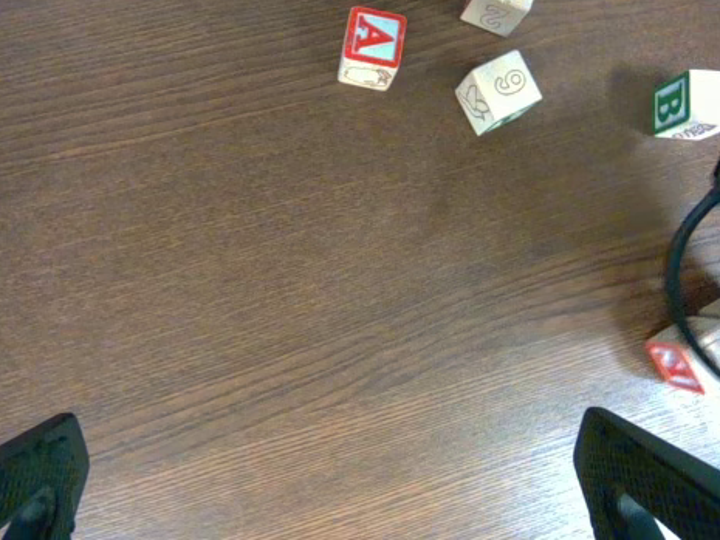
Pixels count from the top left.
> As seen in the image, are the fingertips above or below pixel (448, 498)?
above
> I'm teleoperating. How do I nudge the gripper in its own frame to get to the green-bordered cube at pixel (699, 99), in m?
0.20 metres to the right, 0.03 metres up and 0.22 metres forward
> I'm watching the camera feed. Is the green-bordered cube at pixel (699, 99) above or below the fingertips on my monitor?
above
